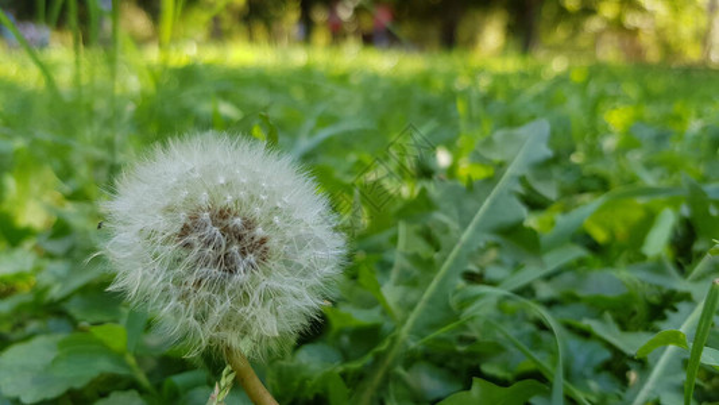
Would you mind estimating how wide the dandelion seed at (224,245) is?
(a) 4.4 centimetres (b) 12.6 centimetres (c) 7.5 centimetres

(a)

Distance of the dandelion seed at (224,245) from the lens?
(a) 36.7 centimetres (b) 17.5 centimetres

(b)

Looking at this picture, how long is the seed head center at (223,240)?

1.7 centimetres

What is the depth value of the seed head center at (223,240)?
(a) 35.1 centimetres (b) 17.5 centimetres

(b)

